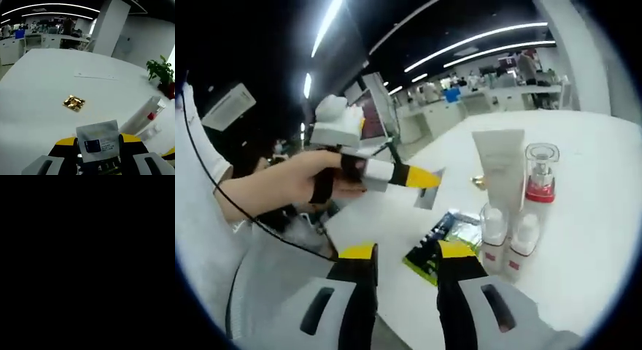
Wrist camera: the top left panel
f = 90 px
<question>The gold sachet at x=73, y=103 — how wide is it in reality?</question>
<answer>2.5 in.</answer>
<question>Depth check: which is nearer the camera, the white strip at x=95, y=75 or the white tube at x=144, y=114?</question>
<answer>The white tube.</answer>
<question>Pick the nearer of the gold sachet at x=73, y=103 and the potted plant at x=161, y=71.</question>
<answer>The gold sachet.</answer>
